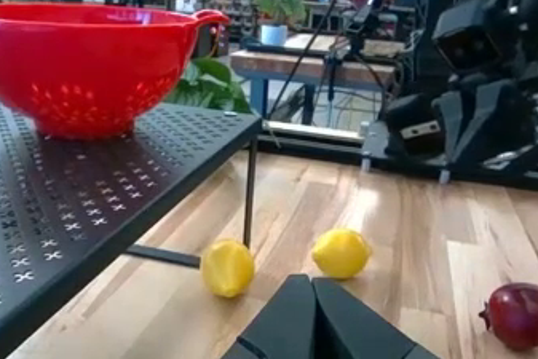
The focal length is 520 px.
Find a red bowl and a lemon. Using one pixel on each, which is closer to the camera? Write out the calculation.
Red bowl: pixel (77, 63), depth ≈ 26.9 cm
Lemon: pixel (340, 254), depth ≈ 45.1 cm
Depths: 26.9 < 45.1
Closer: red bowl
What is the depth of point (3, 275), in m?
0.178
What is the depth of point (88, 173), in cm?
27.2
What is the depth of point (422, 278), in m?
0.471
